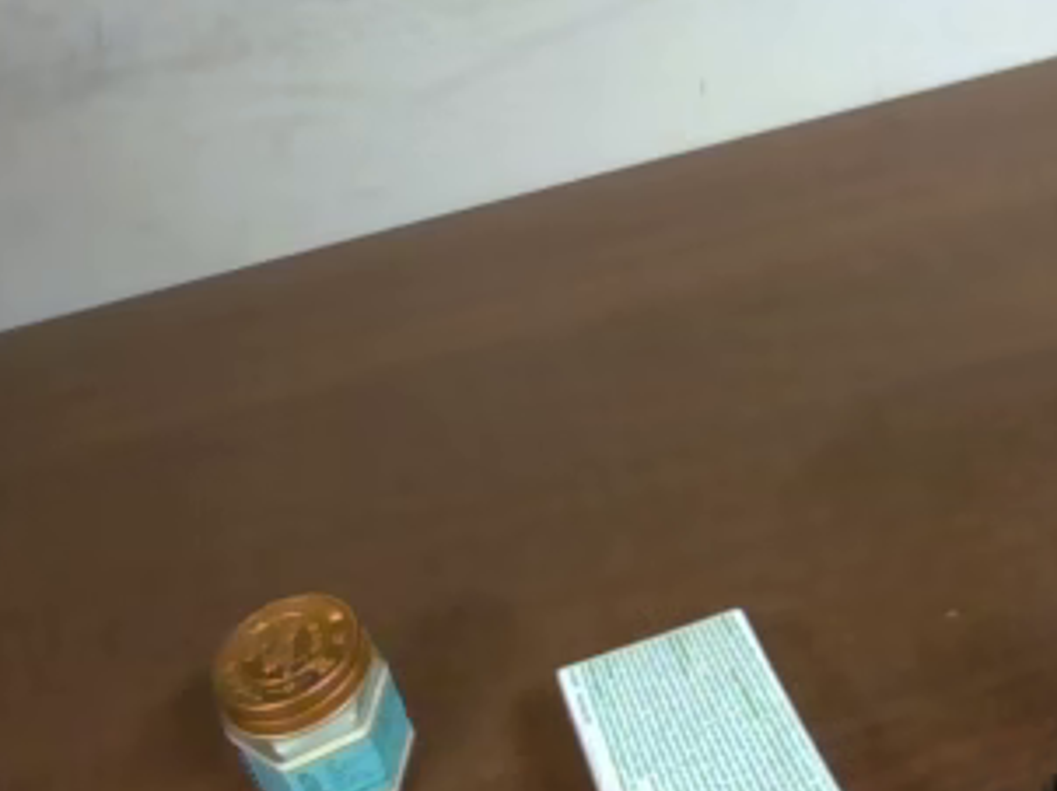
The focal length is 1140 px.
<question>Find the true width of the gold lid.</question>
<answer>About 38 mm</answer>
